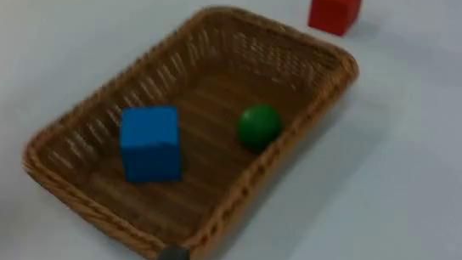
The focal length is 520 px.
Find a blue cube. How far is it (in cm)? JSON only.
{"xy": [149, 143], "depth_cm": 44.0}
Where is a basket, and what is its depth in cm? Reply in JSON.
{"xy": [284, 35], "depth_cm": 54.4}
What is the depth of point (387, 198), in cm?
47.6
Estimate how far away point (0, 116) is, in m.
0.572
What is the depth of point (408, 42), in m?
0.631
